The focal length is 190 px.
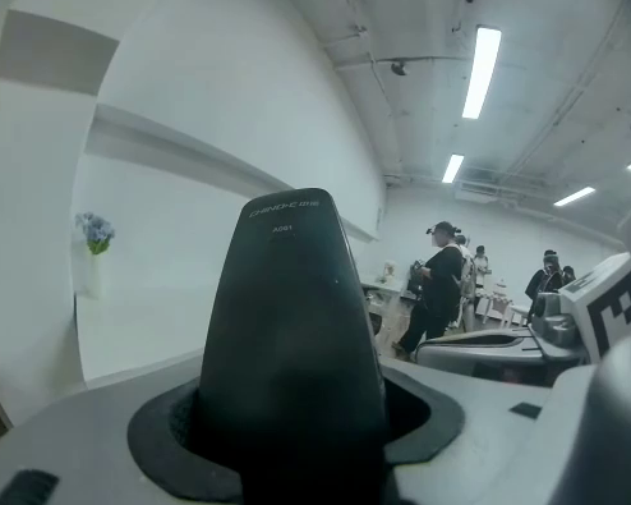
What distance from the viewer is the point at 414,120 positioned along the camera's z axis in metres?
2.455

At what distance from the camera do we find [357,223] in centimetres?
283.3

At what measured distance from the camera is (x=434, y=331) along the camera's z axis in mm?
1716

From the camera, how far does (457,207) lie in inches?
149.41

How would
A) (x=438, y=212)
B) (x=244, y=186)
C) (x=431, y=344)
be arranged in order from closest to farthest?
1. (x=431, y=344)
2. (x=244, y=186)
3. (x=438, y=212)

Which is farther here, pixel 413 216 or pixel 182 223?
pixel 413 216

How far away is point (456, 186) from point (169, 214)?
16.100ft

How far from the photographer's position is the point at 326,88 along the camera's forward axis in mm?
1559

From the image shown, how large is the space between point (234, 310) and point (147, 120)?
3.002 feet

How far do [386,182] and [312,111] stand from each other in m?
3.331

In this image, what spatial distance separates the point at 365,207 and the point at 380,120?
133.5 cm

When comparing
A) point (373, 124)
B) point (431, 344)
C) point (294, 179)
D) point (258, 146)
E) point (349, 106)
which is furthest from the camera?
point (373, 124)

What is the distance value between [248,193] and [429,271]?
6.205 feet

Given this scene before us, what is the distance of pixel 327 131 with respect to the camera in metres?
1.692

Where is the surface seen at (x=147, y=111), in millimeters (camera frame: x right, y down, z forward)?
(-618, -550, 485)

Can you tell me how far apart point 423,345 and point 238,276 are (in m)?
0.173

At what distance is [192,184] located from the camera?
86.6cm

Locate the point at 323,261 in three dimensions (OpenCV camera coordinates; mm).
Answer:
(4, 4, 87)

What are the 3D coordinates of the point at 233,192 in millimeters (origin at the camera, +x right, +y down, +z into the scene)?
(-503, -378, 1104)

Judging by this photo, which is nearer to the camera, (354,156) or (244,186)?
(244,186)

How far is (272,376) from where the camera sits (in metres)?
0.058

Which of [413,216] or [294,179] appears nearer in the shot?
[294,179]

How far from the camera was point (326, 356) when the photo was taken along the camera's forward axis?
0.201 feet
